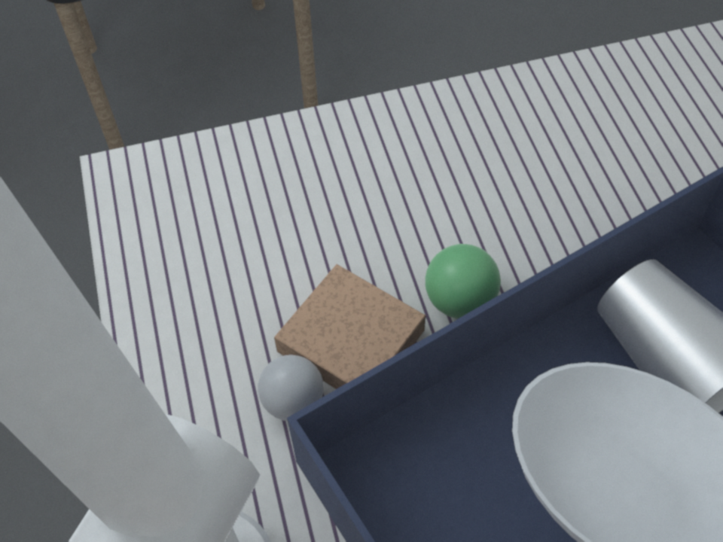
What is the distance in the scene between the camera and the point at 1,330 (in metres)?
0.290

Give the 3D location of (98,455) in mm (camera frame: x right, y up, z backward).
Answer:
(-104, -73, -359)

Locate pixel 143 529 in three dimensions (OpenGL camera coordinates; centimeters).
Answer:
(-10.0, -11.9, -41.5)

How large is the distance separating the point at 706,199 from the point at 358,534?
1.235 feet

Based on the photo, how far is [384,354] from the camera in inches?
25.71

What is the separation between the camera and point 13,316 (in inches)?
11.40

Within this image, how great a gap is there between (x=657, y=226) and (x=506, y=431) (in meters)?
0.195

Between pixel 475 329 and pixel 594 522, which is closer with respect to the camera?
pixel 594 522

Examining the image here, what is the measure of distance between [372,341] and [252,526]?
0.159m

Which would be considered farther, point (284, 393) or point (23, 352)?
point (284, 393)

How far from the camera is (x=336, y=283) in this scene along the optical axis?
68.8 centimetres

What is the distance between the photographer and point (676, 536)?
529 mm

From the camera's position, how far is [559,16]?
6.517 feet

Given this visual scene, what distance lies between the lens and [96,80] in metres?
1.533

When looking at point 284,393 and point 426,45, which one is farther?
point 426,45

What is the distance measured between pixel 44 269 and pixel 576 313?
479mm

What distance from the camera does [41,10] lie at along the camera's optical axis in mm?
2029

